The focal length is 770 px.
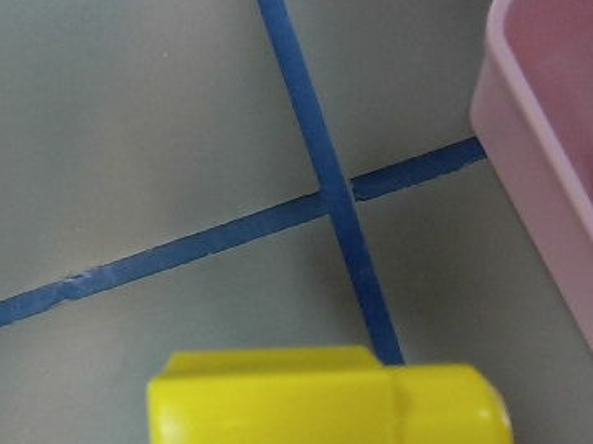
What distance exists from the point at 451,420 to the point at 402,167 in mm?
193

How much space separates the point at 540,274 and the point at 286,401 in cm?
20.8

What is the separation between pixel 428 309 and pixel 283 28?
12.6 centimetres

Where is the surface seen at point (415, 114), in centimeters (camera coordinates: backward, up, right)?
(-30.8, 4.2, 4.7)

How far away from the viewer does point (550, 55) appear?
0.986 ft

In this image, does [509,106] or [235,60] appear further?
[235,60]

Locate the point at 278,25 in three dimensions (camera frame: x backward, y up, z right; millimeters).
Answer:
(-313, 78, -7)

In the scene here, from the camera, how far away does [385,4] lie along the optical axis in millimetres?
311

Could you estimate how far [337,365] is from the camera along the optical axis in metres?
0.12

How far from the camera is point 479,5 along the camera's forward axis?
30.8 cm

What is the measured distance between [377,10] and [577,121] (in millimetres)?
88

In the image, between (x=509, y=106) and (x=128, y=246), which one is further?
(x=128, y=246)

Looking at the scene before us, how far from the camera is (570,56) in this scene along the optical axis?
0.30 m

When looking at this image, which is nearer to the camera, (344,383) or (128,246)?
(344,383)

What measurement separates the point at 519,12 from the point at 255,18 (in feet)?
0.42

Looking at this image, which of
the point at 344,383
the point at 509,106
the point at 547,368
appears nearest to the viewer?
the point at 344,383

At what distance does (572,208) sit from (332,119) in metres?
0.13

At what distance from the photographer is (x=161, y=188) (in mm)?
313

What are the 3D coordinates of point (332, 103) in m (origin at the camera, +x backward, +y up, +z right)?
(-0.310, 0.047, 0.014)

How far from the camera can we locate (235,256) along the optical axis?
310 millimetres

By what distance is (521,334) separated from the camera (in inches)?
11.84

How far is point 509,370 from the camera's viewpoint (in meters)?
0.30

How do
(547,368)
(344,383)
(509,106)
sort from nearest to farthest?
(344,383) < (509,106) < (547,368)
